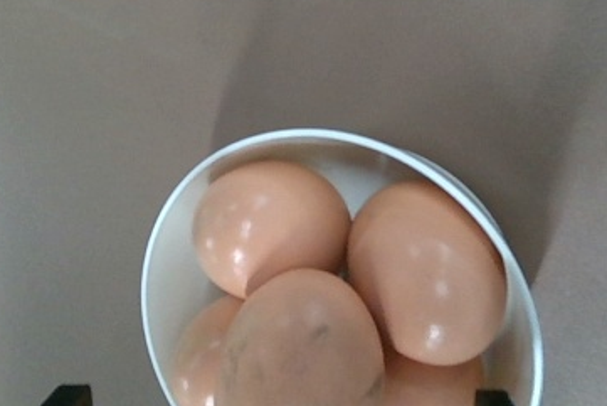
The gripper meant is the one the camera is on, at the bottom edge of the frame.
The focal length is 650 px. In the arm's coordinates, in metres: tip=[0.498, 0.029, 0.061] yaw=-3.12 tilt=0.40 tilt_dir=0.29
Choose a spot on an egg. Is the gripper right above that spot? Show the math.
Egg: pixel (300, 391)
Where the gripper would land: (289, 403)
Error right in the picture: about 0.011 m
Error up in the picture: about 0.015 m
Picture right, in the arm's axes = (cos(yaw), sin(yaw)) = (cos(-3.12), sin(-3.12)) = (-1.000, -0.022)
Picture up, in the arm's axes = (-sin(yaw), cos(yaw)) = (0.022, -1.000)
Move = error right * picture right + error up * picture up = 0.011 * (-1.000, -0.022) + 0.015 * (0.022, -1.000) = (-0.011, -0.015) m
New position = tip + move = (0.498, 0.029) + (-0.011, -0.015) = (0.487, 0.014) m
Length of the move = sqrt((-0.011)^2 + (-0.015)^2) = 0.019 m
Lined up (within 0.02 m)? 0.019 < 0.02, so yes
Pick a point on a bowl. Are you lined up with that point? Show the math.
Bowl: pixel (358, 164)
Where the gripper would land: (289, 403)
Error right in the picture: about 0.007 m
Error up in the picture: about 0.055 m
Picture right, in the arm's axes = (cos(yaw), sin(yaw)) = (cos(-3.12), sin(-3.12)) = (-1.000, -0.022)
Picture up, in the arm's axes = (-sin(yaw), cos(yaw)) = (0.022, -1.000)
Move = error right * picture right + error up * picture up = 0.007 * (-1.000, -0.022) + 0.055 * (0.022, -1.000) = (-0.006, -0.055) m
New position = tip + move = (0.498, 0.029) + (-0.006, -0.055) = (0.492, -0.026) m
Length of the move = sqrt((-0.006)^2 + (-0.055)^2) = 0.055 m
Lined up (within 0.02 m)? 0.055 >= 0.02, so no
